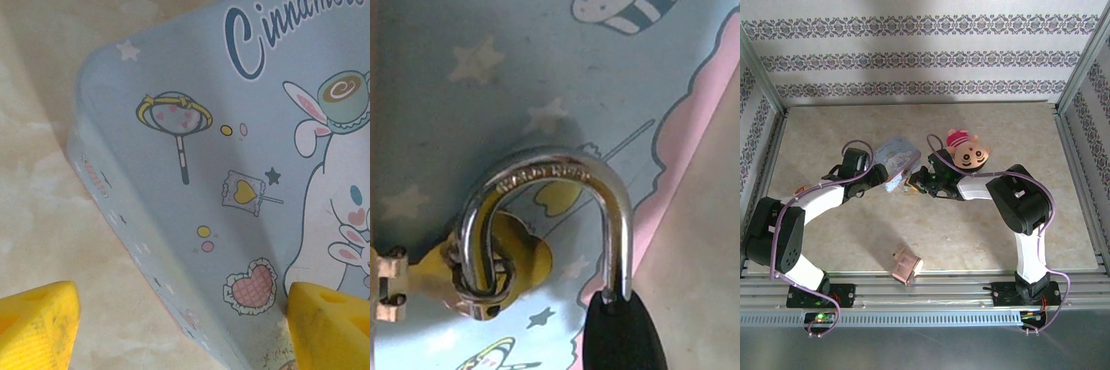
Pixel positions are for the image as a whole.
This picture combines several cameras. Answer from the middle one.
Range to the polished silvery shackle at pixel [591, 177]? 0.081 m
How far from the camera would you say point [613, 55] is? 0.076 m
Which one is more in the foreground, point [522, 60] or point [629, 262]? point [522, 60]
Depth-wise, which is further back, point [536, 353] or the padlock at pixel [623, 363]? point [536, 353]
how about point [732, 215], is it farther than 0.051 m from the camera yes
Quick one: depth of point [386, 324]? 0.093 m
How far is point [536, 353] from the polished silvery shackle at pixel [591, 177]? 0.065 m
